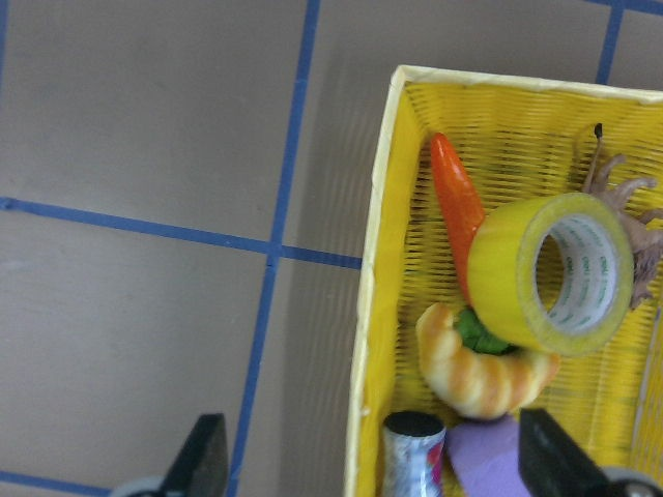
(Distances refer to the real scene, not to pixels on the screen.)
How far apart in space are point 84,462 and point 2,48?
1.145 ft

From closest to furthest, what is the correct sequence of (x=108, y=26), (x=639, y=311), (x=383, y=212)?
(x=383, y=212)
(x=108, y=26)
(x=639, y=311)

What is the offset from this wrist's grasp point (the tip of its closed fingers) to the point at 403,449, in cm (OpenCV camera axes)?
(3.8, 9.1, 19.4)

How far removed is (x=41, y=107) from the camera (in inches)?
14.83

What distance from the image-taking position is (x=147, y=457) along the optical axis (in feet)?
1.362

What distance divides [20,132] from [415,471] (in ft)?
1.325

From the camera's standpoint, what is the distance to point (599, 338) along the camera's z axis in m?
0.331

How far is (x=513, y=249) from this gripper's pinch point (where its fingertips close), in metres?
0.191

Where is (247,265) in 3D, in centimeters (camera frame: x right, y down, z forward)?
(-7.5, 1.7, 39.4)

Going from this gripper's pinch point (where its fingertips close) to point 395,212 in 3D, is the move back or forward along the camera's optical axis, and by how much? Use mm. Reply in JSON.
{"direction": "forward", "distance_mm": 193}

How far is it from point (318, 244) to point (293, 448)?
0.180m

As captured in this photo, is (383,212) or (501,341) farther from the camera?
(501,341)

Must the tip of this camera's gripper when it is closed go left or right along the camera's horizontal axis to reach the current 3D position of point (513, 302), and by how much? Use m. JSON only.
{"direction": "right", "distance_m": 0.103}

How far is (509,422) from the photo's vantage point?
0.369 meters

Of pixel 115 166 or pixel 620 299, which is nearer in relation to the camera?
pixel 620 299

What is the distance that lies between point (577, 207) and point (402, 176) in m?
0.122

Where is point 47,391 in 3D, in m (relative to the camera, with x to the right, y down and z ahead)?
(-0.248, 0.125, 0.407)

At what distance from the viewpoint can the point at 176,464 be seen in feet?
0.378

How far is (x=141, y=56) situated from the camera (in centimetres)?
37.2

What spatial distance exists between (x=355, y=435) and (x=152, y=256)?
21.4cm

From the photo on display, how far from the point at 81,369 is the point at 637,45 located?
524 mm

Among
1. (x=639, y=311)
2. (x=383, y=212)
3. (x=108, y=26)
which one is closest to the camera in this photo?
(x=383, y=212)

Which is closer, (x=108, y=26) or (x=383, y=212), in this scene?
(x=383, y=212)

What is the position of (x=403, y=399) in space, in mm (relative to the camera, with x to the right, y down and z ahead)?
(55, 128, 399)

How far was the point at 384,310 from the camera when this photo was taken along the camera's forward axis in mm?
359

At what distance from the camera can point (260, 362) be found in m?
0.405

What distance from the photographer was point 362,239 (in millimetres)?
392
